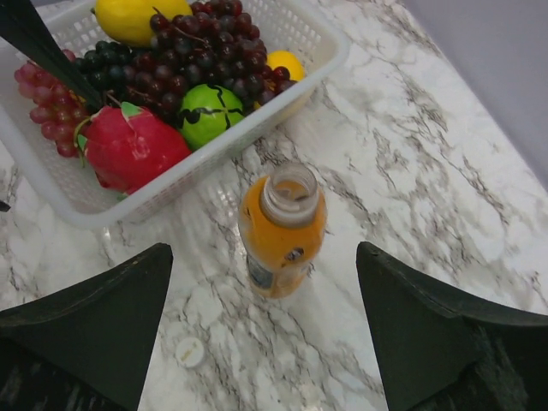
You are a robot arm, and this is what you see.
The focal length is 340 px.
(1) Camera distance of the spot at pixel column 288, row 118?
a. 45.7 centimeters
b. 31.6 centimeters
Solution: a
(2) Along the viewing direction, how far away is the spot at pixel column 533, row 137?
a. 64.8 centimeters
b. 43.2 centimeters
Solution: b
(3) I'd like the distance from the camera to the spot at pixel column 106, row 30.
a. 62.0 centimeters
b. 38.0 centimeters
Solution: b
